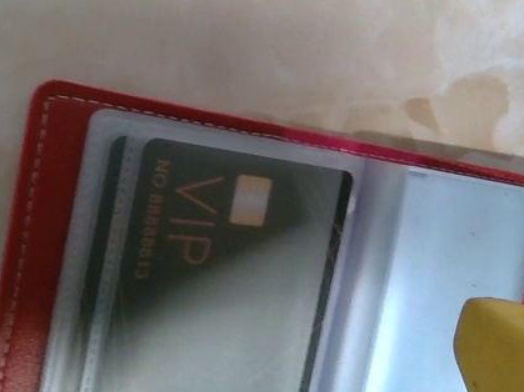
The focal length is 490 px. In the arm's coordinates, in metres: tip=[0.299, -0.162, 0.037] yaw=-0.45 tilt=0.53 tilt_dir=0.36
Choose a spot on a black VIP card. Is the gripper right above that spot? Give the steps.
Black VIP card: at (231, 242)
Where the gripper would land: (188, 293)
Error right in the image ~ 0.010 m
Error up in the image ~ 0.011 m
Image right, in the arm's axes = (cos(yaw), sin(yaw)) = (cos(-0.45), sin(-0.45)) = (0.900, -0.435)
Image up, in the arm's axes = (-sin(yaw), cos(yaw)) = (0.435, 0.900)
Move = error right * image right + error up * image up = 0.010 * (0.900, -0.435) + 0.011 * (0.435, 0.900) = (0.014, 0.006) m
Target = tip + move = (0.299, -0.162) + (0.014, 0.006) = (0.313, -0.156) m
Length of the move = sqrt(0.014**2 + 0.006**2) = 0.015 m
Lined up (within 0.02 m)? 0.015 < 0.02, so yes
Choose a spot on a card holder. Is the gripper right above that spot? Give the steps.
Card holder: at (439, 232)
Where the gripper would land: (188, 293)
Error right in the image ~ 0.071 m
Error up in the image ~ 0.008 m
Image right, in the arm's axes = (cos(yaw), sin(yaw)) = (cos(-0.45), sin(-0.45)) = (0.900, -0.435)
Image up, in the arm's axes = (-sin(yaw), cos(yaw)) = (0.435, 0.900)
Move = error right * image right + error up * image up = 0.071 * (0.900, -0.435) + 0.008 * (0.435, 0.900) = (0.067, -0.024) m
Target = tip + move = (0.299, -0.162) + (0.067, -0.024) = (0.366, -0.186) m
Length of the move = sqrt(0.067**2 + (-0.024)**2) = 0.071 m
Lined up (within 0.02 m)? 0.071 >= 0.02, so no
